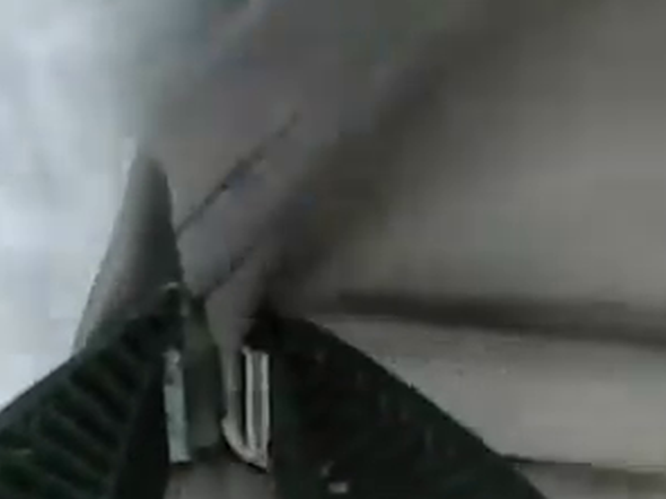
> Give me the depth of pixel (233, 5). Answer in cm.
roughly 9.9 centimetres
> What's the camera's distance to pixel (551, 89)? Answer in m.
roughly 0.111 metres
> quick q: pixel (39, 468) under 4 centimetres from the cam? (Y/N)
N
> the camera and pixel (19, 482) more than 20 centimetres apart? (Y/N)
N
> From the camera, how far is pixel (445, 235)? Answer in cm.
roughly 12.9 centimetres
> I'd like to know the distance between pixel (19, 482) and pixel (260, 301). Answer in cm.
roughly 4.6 centimetres
